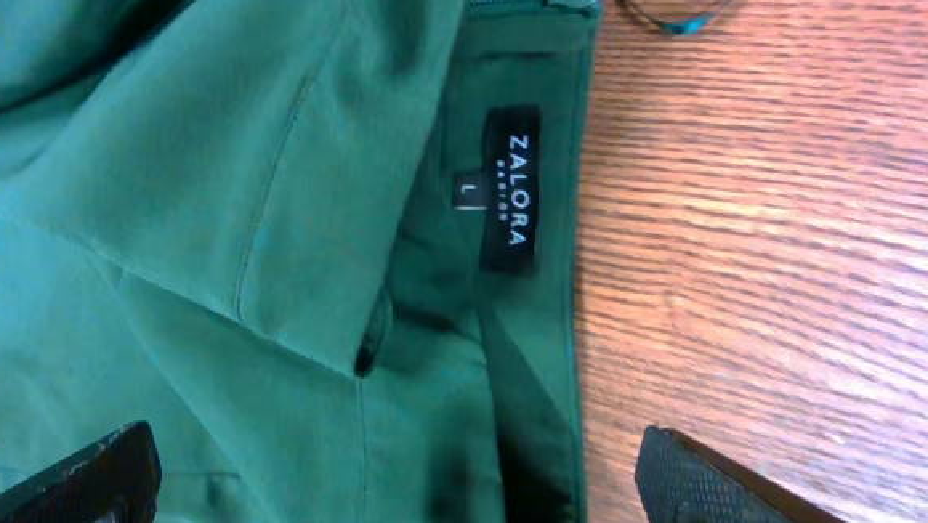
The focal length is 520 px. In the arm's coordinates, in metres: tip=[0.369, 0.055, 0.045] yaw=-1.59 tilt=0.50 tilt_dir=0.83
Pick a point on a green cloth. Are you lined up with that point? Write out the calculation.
Green cloth: pixel (188, 236)
Spot straight below the gripper: (482, 368)
Offset right in the image ~ -0.071 m
Offset up in the image ~ 0.037 m
Image right, in the arm's axes = (cos(yaw), sin(yaw)) = (cos(-1.59), sin(-1.59)) = (-0.019, -1.000)
Image up, in the arm's axes = (-sin(yaw), cos(yaw)) = (1.000, -0.019)
Move = offset right * image right + offset up * image up = -0.071 * (-0.019, -1.000) + 0.037 * (1.000, -0.019) = (0.038, 0.070) m
Goal = tip + move = (0.369, 0.055) + (0.038, 0.070) = (0.407, 0.125) m
Distance to move = sqrt(0.038**2 + 0.070**2) = 0.080 m
Lined up (within 0.02 m)? 0.080 >= 0.02, so no
